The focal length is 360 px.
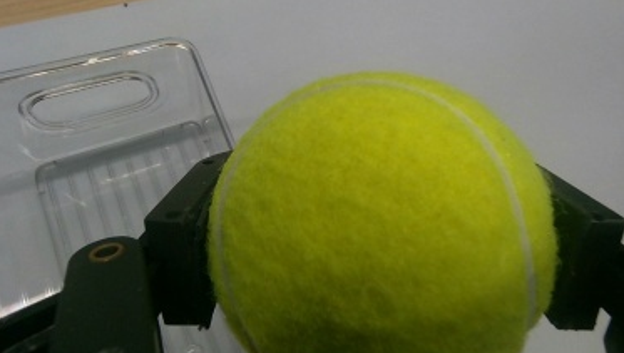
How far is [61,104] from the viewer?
8.65 inches

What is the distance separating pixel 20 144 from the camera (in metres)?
0.21

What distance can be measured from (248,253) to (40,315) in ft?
0.13

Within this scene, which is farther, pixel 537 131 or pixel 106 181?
pixel 537 131

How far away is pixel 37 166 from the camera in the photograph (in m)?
0.21

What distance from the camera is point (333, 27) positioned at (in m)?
0.28

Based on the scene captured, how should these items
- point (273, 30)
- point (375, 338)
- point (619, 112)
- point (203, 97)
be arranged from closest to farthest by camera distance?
point (375, 338) < point (203, 97) < point (273, 30) < point (619, 112)

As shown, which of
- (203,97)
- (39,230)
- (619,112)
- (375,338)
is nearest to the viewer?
(375,338)

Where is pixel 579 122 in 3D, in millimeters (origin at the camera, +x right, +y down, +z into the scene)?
(221, -44, 289)

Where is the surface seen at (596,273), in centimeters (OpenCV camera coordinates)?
(5.9, 2.0, 7.3)

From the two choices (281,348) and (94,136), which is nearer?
(281,348)

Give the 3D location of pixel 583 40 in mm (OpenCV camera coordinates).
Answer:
(251, -125, 322)

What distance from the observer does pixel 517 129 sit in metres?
0.28

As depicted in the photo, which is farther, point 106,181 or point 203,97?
point 203,97

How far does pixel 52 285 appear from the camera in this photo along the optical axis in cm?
19.5

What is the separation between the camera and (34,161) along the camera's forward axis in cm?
21.0

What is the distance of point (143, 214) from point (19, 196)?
66 millimetres

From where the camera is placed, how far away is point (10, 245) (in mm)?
199

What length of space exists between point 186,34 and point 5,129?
4.79 inches

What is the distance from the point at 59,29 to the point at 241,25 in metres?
0.12

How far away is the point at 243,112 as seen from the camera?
244 mm

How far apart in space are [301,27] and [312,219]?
24.6 cm

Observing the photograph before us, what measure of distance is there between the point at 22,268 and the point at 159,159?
8.8 centimetres
